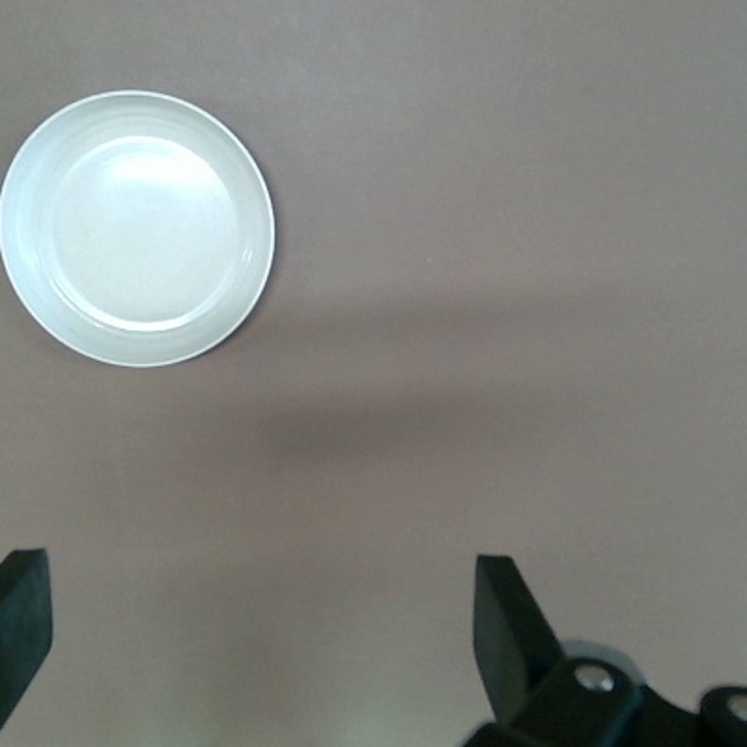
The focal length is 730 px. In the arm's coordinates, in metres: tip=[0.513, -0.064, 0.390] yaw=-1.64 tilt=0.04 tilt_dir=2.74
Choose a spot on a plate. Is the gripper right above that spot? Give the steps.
Plate: pixel (135, 221)
Spot straight below the gripper: (304, 306)
Error right in the image ≈ -0.124 m
Error up in the image ≈ 0.066 m
Image right, in the arm's axes = (cos(yaw), sin(yaw)) = (cos(-1.64), sin(-1.64)) = (-0.069, -0.998)
Image up, in the arm's axes = (-sin(yaw), cos(yaw)) = (0.998, -0.069)
Move = error right * image right + error up * image up = -0.124 * (-0.069, -0.998) + 0.066 * (0.998, -0.069) = (0.074, 0.119) m
Target = tip + move = (0.513, -0.064) + (0.074, 0.119) = (0.587, 0.055) m
Distance to move = sqrt(0.074^2 + 0.119^2) = 0.140 m
Lined up (within 0.02 m)? 0.140 >= 0.02, so no
